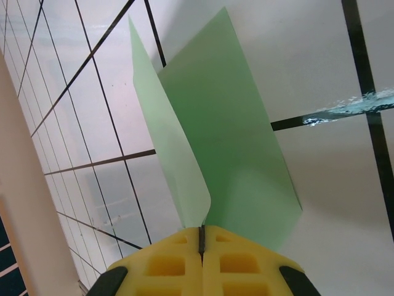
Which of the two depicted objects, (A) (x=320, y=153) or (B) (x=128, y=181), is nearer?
(A) (x=320, y=153)

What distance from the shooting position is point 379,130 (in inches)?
3.14

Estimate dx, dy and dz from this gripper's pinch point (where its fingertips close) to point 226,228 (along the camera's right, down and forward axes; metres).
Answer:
(0.016, 0.014, 0.057)

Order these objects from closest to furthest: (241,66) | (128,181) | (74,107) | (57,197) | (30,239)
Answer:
(241,66) → (128,181) → (74,107) → (57,197) → (30,239)

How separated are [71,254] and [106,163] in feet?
1.677

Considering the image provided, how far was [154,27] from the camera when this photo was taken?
5.83 inches

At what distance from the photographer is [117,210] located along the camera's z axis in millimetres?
284

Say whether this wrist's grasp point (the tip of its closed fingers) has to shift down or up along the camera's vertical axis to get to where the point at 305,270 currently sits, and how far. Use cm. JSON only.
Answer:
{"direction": "down", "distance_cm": 2.3}

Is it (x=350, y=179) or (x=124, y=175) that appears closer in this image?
(x=350, y=179)

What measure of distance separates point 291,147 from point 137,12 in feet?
0.423

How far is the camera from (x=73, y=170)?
386 millimetres

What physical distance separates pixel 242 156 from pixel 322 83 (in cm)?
5.1

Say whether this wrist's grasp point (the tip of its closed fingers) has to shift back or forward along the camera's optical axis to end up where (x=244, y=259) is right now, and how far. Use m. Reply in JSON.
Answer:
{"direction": "back", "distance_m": 0.023}

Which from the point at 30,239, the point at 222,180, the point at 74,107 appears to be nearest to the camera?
the point at 222,180

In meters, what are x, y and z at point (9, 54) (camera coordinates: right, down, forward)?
(-0.400, -0.207, 0.517)

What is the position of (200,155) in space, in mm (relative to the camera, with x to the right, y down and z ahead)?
(2, 3, 149)

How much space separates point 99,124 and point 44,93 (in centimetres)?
21.1

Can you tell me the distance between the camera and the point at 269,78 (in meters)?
0.103

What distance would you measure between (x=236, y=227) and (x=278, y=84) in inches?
3.34

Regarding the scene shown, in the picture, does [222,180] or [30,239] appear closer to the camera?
[222,180]

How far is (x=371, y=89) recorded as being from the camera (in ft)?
0.256

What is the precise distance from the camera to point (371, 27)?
74 millimetres

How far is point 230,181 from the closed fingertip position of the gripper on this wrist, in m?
0.050

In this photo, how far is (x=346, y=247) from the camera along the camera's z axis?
9.8cm

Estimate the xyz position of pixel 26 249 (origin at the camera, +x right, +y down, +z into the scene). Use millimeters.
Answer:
(-429, 249, 607)

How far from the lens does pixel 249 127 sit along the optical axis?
11.7 cm

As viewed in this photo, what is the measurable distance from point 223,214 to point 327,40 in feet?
0.343
